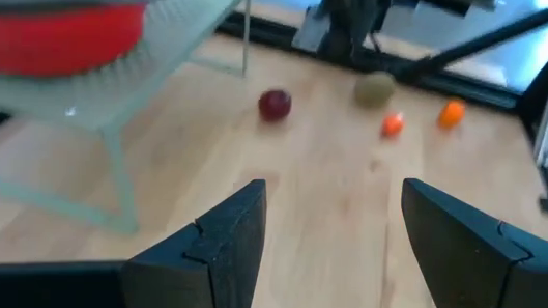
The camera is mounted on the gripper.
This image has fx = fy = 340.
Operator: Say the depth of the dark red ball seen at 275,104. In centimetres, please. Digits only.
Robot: 46
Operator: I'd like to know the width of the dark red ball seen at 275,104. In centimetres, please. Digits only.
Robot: 5
